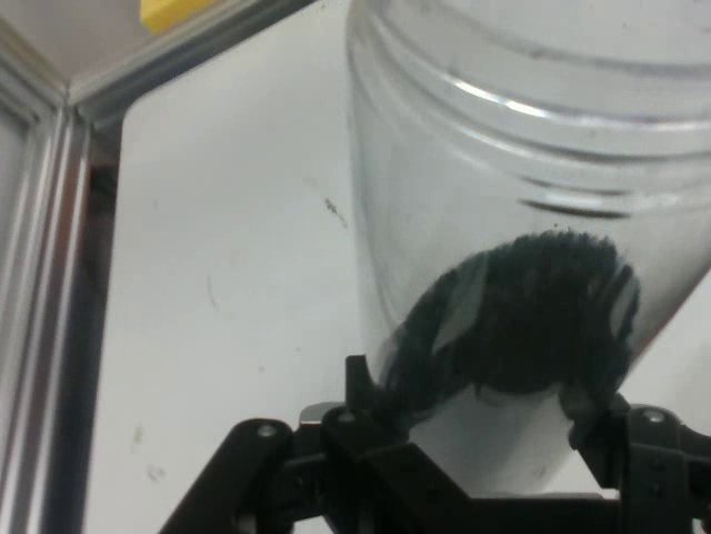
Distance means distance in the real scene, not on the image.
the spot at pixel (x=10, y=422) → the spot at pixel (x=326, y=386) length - 0.306 m.
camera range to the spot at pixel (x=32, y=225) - 0.725 m.
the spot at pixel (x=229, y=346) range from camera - 0.486 m.
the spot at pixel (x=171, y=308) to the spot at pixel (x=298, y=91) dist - 0.224 m.
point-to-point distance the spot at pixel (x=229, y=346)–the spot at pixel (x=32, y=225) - 0.363 m.
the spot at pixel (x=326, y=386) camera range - 0.433 m.
